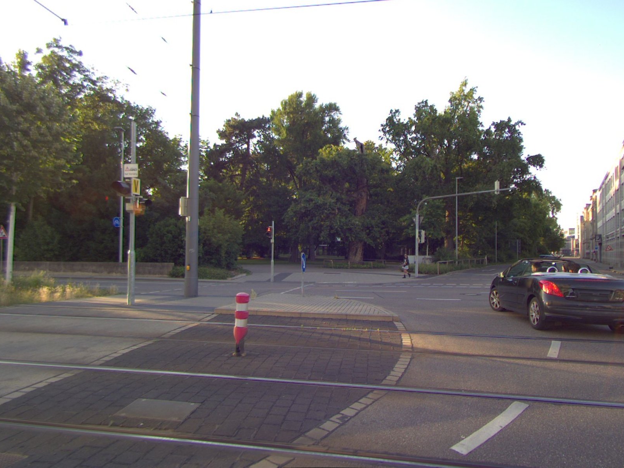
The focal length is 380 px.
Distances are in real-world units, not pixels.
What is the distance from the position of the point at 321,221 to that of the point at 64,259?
1990 cm

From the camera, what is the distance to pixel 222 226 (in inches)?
1064

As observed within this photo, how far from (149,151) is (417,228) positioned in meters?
35.3

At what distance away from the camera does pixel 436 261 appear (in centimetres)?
2867

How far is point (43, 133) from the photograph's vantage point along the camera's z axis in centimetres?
1297

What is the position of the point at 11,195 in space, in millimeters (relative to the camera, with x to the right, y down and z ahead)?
(-9954, -1212, 13128)

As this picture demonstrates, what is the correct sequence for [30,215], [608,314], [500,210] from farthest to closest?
[500,210] > [30,215] > [608,314]

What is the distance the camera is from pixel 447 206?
40698 millimetres

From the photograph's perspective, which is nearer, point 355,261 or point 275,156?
point 355,261

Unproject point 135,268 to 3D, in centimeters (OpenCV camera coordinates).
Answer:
(-1094, 206, 2420)

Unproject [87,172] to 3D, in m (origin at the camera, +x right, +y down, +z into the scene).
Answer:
(-14.74, -3.87, 25.83)

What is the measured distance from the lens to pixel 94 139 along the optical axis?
33.5 meters

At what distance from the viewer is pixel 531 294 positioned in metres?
7.48

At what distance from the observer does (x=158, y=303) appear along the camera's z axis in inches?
382

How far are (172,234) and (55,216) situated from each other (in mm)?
8802

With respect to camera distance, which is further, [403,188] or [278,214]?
[278,214]

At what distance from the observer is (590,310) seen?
649cm

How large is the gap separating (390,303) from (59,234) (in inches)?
1024

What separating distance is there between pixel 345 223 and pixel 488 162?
19525 millimetres

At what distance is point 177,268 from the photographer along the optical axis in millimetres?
23671

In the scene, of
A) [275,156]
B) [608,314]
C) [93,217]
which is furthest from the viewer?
[275,156]

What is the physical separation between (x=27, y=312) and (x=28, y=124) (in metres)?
6.97
